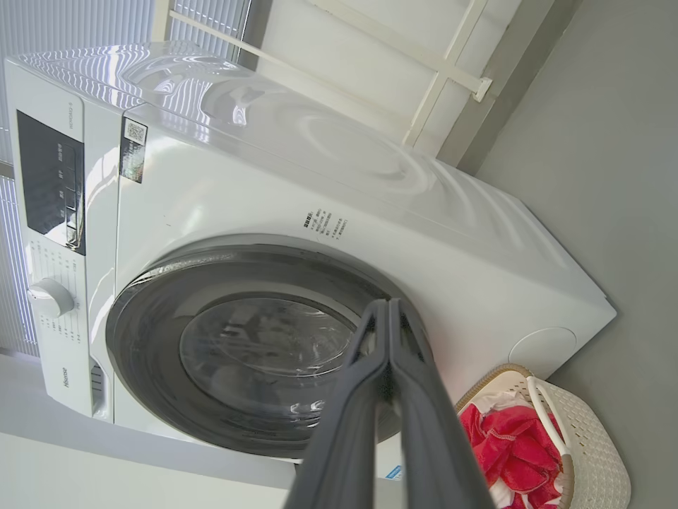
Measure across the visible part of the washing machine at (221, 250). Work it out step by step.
Physical size ≈ 89.5 cm
Edge pixels: (27, 268), (539, 223)
Size in pixels = √((539 − 27)² + (268 − 223)²) = 514 px
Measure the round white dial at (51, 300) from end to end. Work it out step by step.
Physical size ≈ 5.3 cm
Edge pixels: (41, 280), (59, 315)
Size in pixels = √((59 − 41)² + (315 − 280)²) = 39 px
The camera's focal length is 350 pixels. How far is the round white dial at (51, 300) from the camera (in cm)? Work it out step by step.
Distance = focal length × physical size ÷ size in pixels = 350 × 5.3 ÷ 39 = 47.6 cm
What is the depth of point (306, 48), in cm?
111.0
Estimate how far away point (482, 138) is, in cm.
112.4
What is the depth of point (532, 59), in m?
0.997
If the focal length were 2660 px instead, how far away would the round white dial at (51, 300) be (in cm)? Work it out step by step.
Distance = focal length × physical size ÷ size in pixels = 2660 × 5.3 ÷ 39 = 361.5 cm
